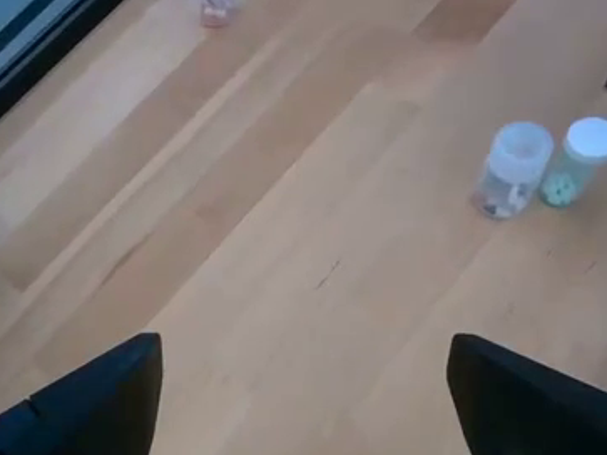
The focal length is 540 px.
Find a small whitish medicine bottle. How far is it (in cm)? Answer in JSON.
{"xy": [522, 148], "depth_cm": 30.4}
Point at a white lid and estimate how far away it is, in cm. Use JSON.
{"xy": [592, 139], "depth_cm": 29.8}
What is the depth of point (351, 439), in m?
0.323
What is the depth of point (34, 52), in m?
0.471
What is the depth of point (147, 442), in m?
0.099
